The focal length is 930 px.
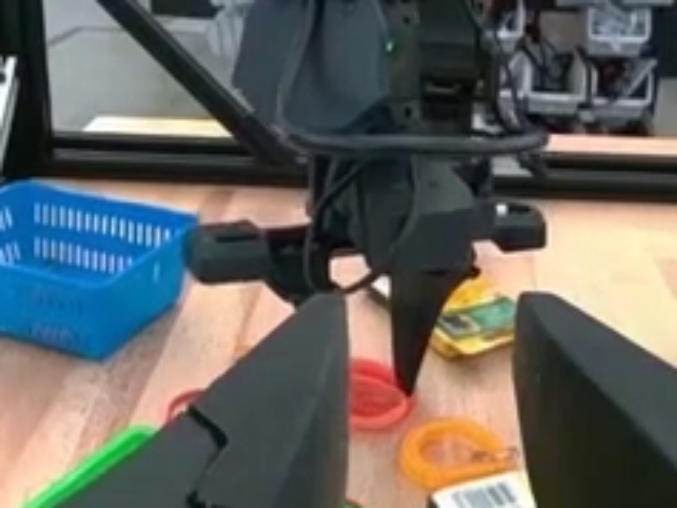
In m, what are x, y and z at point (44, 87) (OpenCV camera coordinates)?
(-0.257, -0.147, 0.795)

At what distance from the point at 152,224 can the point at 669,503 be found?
1.847 ft

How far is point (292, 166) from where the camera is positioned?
2.632 ft

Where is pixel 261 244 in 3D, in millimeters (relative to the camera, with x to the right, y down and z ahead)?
(-36, -5, 433)

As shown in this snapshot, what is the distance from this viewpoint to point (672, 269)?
67.4 centimetres

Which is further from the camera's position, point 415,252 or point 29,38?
point 29,38

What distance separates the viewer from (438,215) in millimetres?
397

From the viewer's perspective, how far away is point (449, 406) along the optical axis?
0.510m

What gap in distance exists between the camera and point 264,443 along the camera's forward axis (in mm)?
69

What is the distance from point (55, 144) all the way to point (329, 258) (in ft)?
1.557

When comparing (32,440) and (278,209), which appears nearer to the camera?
(32,440)

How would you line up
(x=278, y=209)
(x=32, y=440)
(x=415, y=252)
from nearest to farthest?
(x=415, y=252)
(x=32, y=440)
(x=278, y=209)

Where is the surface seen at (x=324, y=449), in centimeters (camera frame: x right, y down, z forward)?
(-0.1, 1.6, 8.0)

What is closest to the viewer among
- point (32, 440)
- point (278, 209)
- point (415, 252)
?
point (415, 252)

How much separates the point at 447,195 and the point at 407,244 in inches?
1.08

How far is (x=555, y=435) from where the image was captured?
9.0cm

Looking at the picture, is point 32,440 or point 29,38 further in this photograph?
point 29,38

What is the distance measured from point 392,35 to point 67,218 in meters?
0.323

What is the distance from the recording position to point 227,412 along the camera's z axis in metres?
0.075

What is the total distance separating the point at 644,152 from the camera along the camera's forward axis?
2.834 ft

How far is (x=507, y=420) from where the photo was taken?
0.500 m

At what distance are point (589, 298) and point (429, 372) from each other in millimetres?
154

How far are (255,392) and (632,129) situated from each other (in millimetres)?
2536
